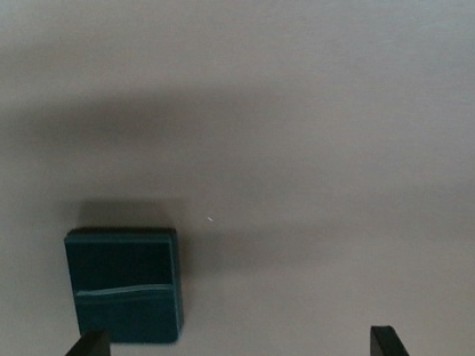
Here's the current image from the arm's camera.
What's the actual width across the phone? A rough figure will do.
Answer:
0.07 m.
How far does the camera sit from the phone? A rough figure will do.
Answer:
0.29 m.
